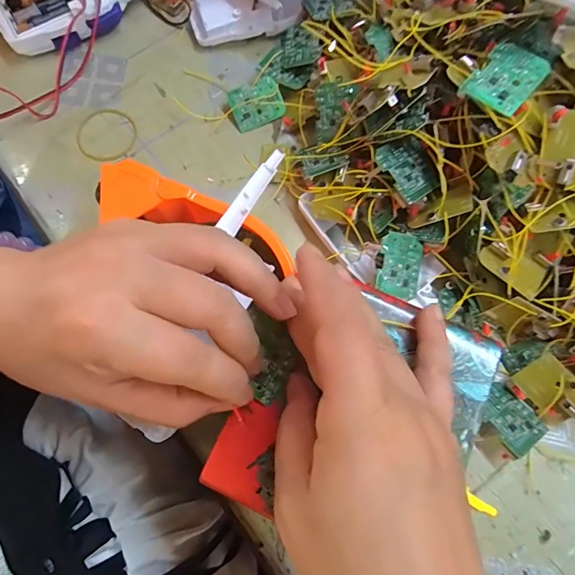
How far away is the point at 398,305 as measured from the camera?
19.9cm

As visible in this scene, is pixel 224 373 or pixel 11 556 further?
pixel 11 556

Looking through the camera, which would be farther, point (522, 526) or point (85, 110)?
point (85, 110)

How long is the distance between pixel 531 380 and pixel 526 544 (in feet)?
0.332

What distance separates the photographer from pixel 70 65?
1.141 ft

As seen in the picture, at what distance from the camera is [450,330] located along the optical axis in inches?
7.63

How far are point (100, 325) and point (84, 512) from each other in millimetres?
180

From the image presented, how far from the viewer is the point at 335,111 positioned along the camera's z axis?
295 mm

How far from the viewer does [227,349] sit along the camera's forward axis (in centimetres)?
15.9

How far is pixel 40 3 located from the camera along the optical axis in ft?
1.089

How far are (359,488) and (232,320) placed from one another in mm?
71

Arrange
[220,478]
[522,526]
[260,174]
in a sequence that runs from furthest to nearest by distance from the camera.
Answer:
[522,526]
[260,174]
[220,478]

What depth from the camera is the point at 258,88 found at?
325 millimetres

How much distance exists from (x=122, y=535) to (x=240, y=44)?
1.306 ft

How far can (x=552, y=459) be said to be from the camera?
26.2cm

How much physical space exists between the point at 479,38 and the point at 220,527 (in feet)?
1.343

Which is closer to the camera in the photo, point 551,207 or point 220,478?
point 220,478

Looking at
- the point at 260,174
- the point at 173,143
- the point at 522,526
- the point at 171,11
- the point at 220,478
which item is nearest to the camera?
the point at 220,478

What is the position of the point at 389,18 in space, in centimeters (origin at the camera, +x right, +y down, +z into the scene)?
(7.2, -18.9, 27.9)

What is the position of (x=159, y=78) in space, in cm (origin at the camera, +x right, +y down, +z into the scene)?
(-11.2, -18.2, 34.6)

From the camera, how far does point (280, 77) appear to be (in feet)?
1.067

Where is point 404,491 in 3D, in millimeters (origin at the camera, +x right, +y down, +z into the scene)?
(34, 59, 114)
